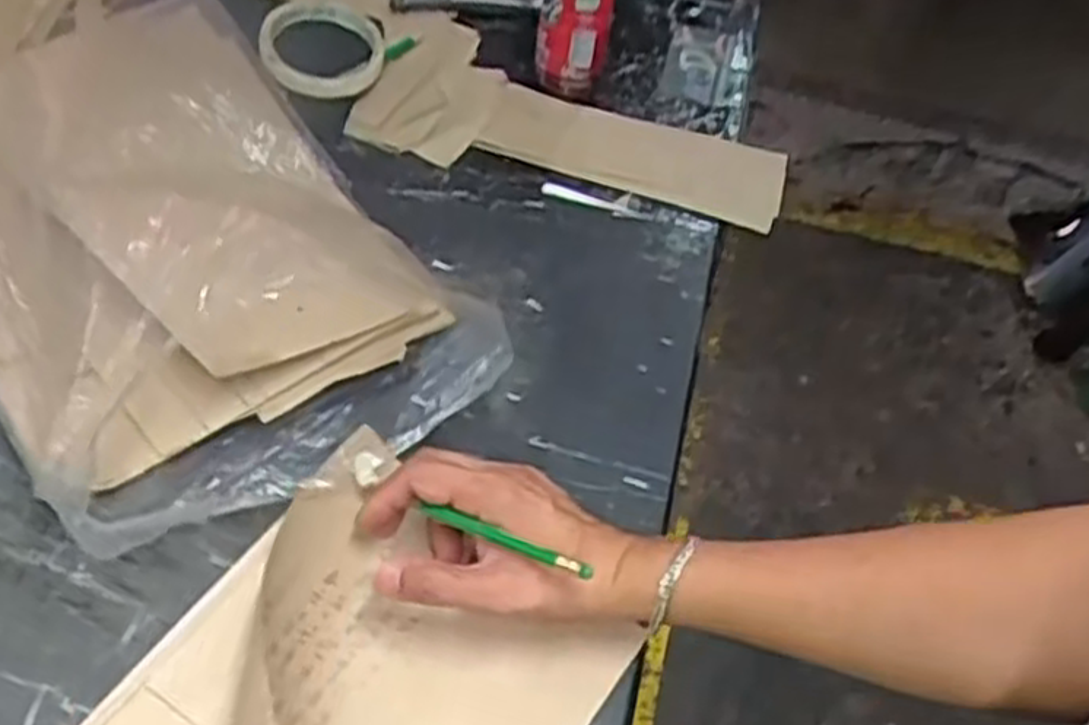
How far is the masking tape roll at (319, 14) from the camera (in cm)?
80.2
